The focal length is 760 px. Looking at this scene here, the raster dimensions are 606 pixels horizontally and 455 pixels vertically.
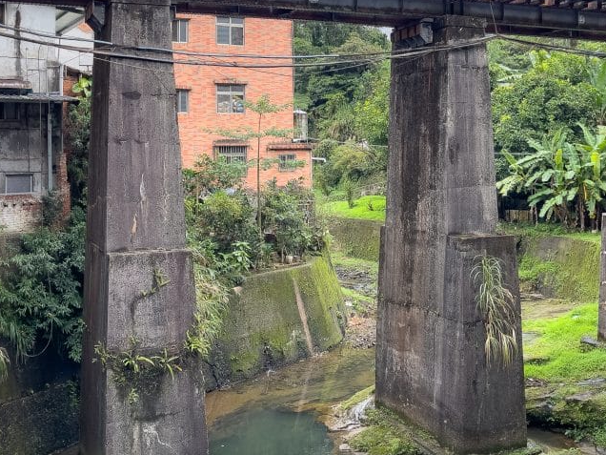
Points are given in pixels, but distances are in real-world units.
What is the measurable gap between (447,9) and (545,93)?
47.8 feet

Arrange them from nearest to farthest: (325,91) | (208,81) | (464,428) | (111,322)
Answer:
(111,322)
(464,428)
(208,81)
(325,91)

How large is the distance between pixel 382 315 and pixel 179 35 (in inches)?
538

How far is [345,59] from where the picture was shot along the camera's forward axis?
14.5m

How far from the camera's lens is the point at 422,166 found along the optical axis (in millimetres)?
15721

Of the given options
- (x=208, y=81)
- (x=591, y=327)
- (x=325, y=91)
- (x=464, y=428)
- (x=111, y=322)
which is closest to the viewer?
(x=111, y=322)

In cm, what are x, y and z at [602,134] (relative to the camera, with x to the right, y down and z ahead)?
(1050, -324, 2645)

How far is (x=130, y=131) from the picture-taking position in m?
12.5

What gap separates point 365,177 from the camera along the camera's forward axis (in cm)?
4351

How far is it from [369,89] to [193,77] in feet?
65.8

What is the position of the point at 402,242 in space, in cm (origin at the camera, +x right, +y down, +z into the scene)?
(217, 33, 1660)

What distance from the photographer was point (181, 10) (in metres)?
14.6

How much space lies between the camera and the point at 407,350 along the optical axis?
54.2 feet

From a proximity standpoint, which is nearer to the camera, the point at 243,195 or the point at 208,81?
the point at 243,195

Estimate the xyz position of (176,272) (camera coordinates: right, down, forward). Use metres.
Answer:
(-2.08, 0.73, 12.61)

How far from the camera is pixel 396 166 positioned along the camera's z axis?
1669cm

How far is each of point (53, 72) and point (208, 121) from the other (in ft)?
28.8

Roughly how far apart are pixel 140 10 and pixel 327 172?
33.1 meters

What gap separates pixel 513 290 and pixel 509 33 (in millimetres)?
6890

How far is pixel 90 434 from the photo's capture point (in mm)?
13080

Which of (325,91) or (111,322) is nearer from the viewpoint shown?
(111,322)

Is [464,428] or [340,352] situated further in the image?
[340,352]

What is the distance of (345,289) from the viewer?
30.7m
